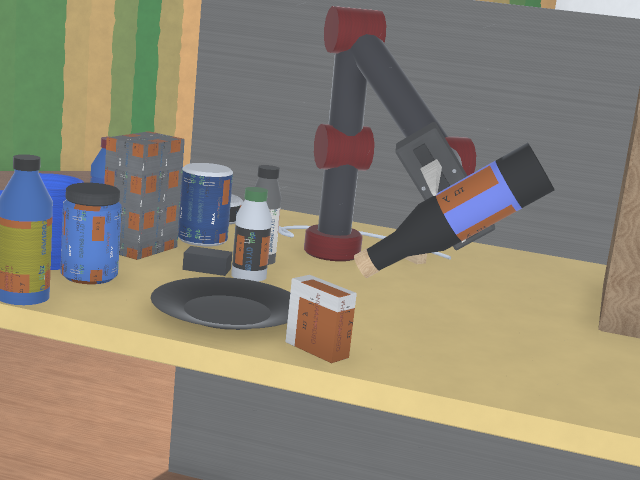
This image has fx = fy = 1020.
- the bottle near (x=462, y=210) width estimate (feet): 0.2
- the bottle near (x=462, y=210) len (feet): 0.8
